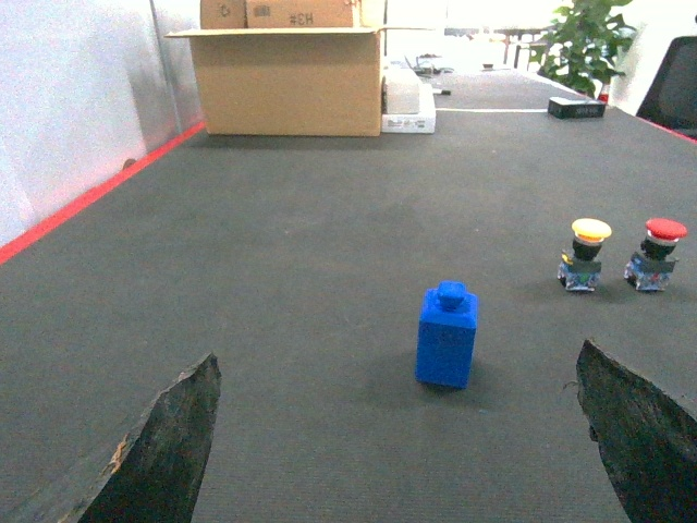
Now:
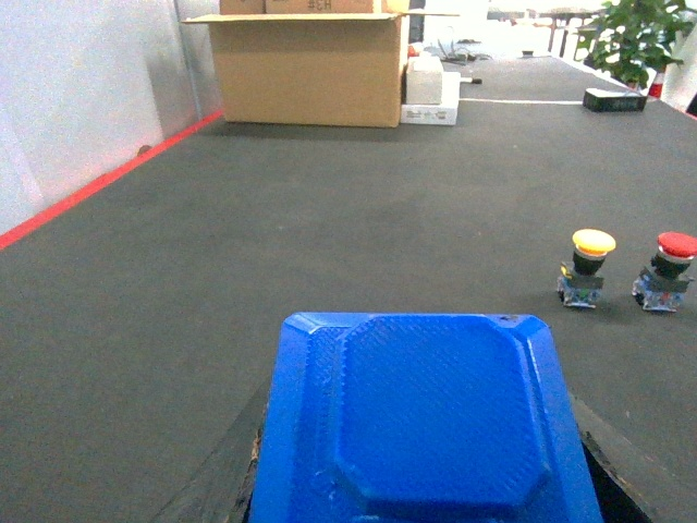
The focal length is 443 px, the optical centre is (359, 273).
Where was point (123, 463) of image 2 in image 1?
hidden
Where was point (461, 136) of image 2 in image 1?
[441, 143]
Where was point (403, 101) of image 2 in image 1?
[383, 111]
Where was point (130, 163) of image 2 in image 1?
[117, 177]
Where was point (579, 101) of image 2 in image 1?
[544, 109]
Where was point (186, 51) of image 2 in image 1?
[166, 65]
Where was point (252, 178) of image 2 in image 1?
[246, 187]
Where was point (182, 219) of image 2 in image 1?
[184, 228]
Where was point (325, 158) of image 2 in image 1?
[314, 166]
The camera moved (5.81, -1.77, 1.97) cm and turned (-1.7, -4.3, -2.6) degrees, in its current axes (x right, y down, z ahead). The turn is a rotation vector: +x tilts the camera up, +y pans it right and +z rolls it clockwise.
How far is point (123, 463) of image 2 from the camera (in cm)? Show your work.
In image 1: hidden, so can't triangulate
Estimated depth: about 33.1 cm
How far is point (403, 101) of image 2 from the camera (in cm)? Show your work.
In image 1: (383, 111)
Lens distortion: small
Corrected for the turn = (383, 111) rotated by (1.7, 4.3, 2.6) degrees = (425, 97)
Parallax in x = 425 - 403 = 22 px
Pixels from centre = 425 - 359 = 66 px
Depth = (focal length * move right - pixels from centre * move ahead) / parallax = (443 * 5.81 - 66 * 1.97) / 22 = (2573.83 - 130.02) / 22 = 2443.81 / 22 = 111.1 cm
